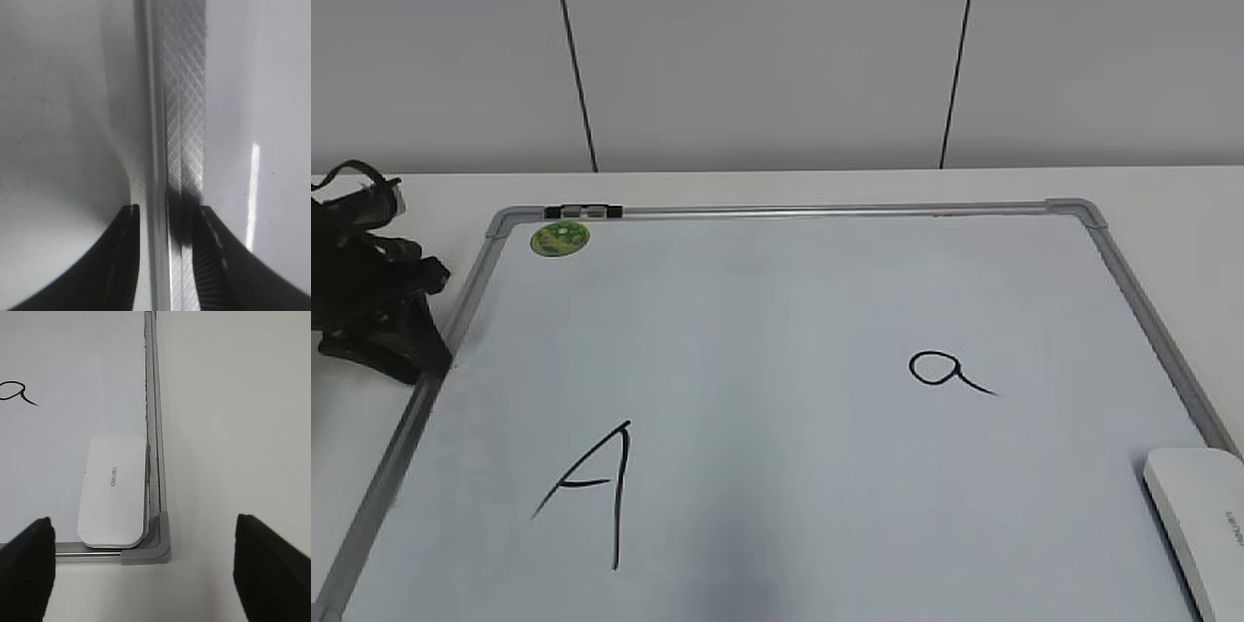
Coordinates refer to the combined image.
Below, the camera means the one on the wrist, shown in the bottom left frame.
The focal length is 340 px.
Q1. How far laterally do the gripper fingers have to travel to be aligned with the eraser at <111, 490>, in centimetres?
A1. Left 3 centimeters

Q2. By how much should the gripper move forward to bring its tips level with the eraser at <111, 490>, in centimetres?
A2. 20 centimeters

